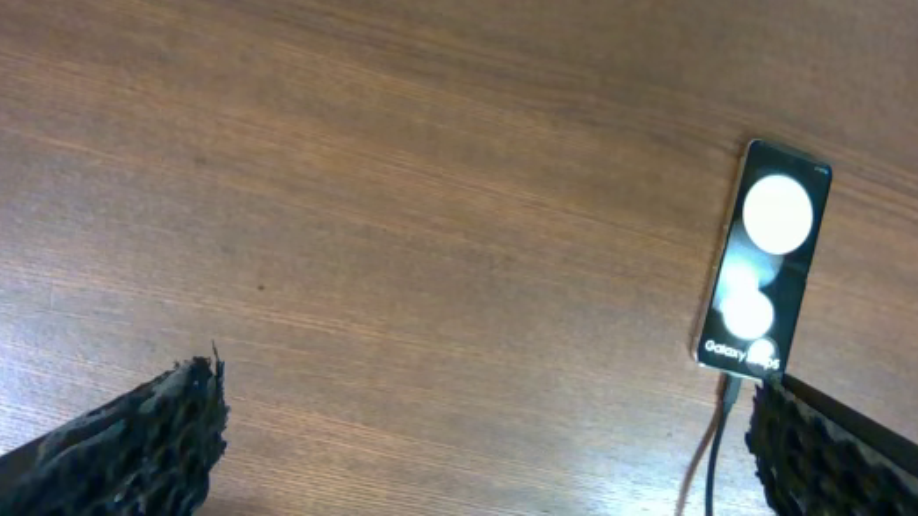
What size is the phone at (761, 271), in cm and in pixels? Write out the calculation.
Real size ≈ 16.4 cm
Edge pixels: (735, 372), (793, 150)
Size in pixels = sqrt((793 - 735)^2 + (372 - 150)^2) = 229 px
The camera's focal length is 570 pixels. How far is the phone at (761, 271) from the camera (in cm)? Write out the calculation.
Depth = focal length * real size / size in pixels = 570 * 16.4 / 229 = 40.8 cm
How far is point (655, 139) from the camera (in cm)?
39.7
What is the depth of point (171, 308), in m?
0.333
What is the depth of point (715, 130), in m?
0.406
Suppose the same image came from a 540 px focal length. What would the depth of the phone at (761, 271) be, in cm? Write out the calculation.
Depth = focal length * real size / size in pixels = 540 * 16.4 / 229 = 38.7 cm
